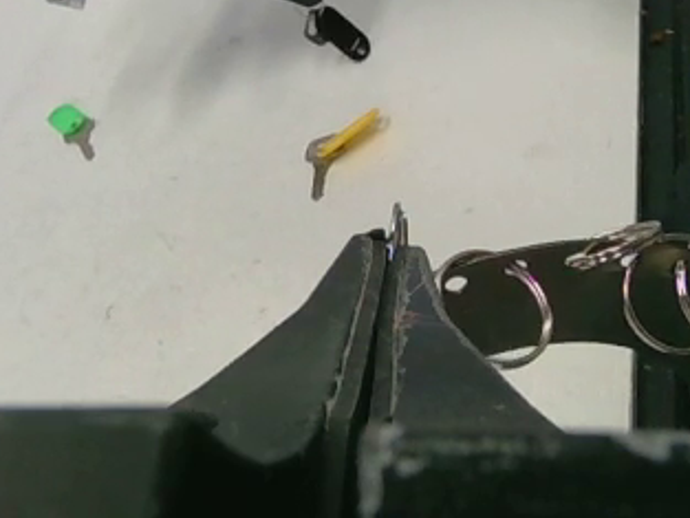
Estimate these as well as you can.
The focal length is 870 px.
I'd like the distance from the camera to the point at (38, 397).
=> Roughly 53.0cm.
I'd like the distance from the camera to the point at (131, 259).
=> Roughly 57.3cm.
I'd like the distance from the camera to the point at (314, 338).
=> Roughly 10.1cm.
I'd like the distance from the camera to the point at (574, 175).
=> Roughly 47.5cm.
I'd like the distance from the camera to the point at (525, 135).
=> Roughly 50.7cm.
